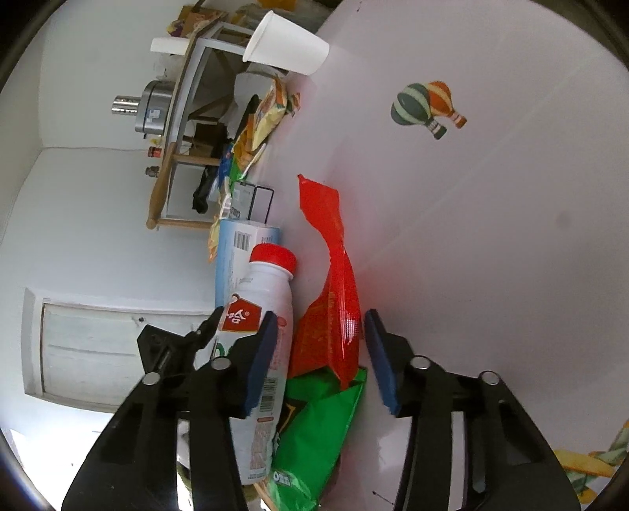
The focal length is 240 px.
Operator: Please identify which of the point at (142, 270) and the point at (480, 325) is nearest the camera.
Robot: the point at (480, 325)
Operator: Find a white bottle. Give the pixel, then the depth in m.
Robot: (275, 291), 0.183 meters
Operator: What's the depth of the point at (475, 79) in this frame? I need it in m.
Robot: 0.077 meters
